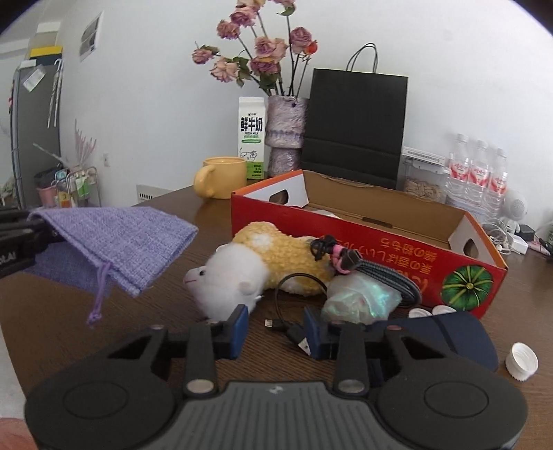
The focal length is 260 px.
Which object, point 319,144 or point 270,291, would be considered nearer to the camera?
point 270,291

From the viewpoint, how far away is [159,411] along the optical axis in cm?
4.4

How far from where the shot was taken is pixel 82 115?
4.379ft

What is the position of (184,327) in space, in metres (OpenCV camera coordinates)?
(-0.080, 0.067, 0.204)

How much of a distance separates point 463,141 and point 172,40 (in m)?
1.189

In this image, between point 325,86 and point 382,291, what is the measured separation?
0.583 m

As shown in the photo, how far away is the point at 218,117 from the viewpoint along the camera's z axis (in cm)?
84.6

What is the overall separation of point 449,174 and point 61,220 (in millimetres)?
730

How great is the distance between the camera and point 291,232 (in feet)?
0.930

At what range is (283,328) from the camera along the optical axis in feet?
0.673

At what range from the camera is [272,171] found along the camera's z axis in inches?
28.37

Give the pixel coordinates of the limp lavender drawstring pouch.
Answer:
(114, 239)

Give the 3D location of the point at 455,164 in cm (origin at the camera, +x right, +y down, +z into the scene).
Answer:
(45.9, -22.0, 51.8)

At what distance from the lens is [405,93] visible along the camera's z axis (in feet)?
1.507

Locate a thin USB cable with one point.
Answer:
(287, 329)

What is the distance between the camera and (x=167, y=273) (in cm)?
27.0

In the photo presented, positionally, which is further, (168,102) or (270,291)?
(168,102)

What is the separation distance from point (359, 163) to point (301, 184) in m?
0.213

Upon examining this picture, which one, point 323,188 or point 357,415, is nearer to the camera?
point 357,415
